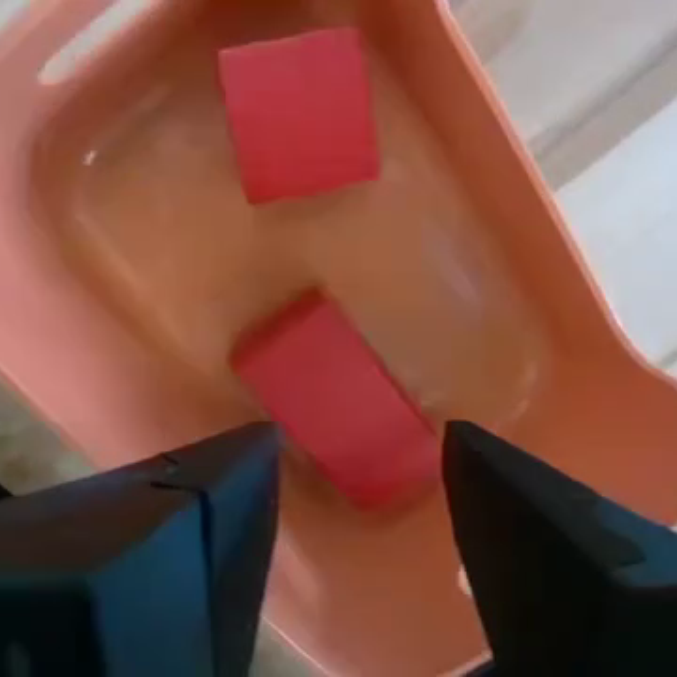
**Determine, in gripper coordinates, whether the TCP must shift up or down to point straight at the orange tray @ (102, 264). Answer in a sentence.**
For pointing at the orange tray @ (102, 264), the required vertical shift in the gripper frame is up.

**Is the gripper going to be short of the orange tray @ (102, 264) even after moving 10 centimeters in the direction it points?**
No

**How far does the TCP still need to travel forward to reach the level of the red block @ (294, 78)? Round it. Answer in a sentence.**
For the fingertips to be even with the red block @ (294, 78), the arm must advance 4 centimeters.

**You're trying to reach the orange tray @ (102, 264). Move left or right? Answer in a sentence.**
In this image, the orange tray @ (102, 264) sits on the gripper's left.

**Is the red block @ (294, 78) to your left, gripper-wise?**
Yes

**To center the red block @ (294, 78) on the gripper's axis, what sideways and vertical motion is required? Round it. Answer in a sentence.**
The sideways and vertical offset from the gripper's axis to the red block @ (294, 78) is 1 centimeter left and 6 centimeters up.

